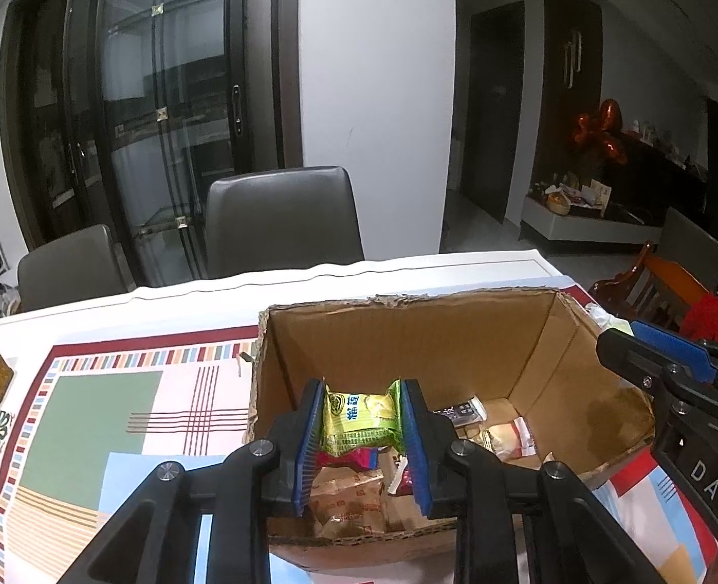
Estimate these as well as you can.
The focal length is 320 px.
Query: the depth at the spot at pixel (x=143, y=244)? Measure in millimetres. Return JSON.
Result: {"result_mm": 1290}
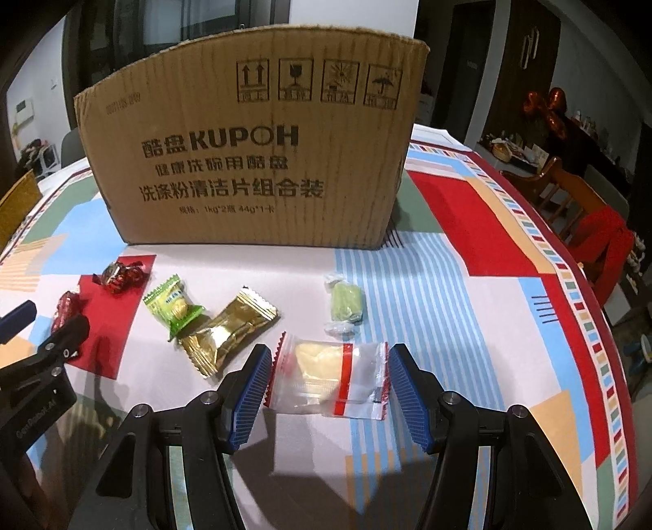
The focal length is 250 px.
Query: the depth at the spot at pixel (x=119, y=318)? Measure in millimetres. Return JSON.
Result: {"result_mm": 133}
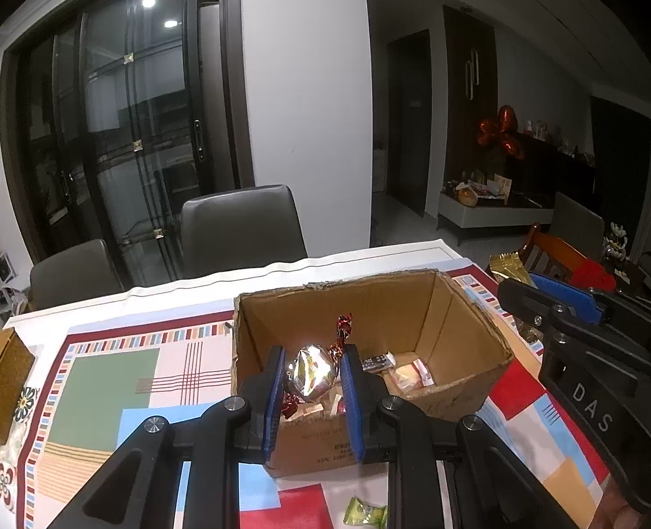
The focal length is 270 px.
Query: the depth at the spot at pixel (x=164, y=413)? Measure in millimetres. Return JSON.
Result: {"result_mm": 279}
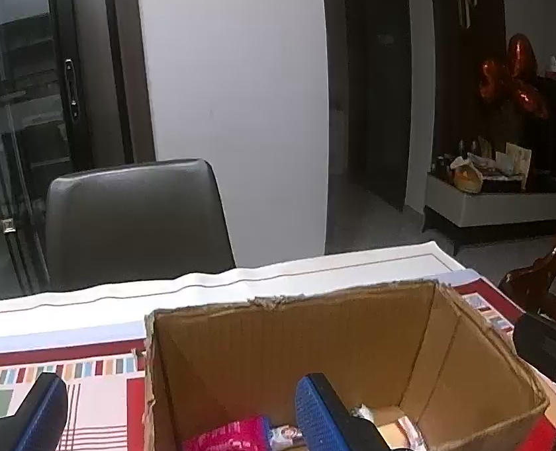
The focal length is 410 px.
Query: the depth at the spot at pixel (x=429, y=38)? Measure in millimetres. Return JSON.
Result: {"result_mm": 2245}
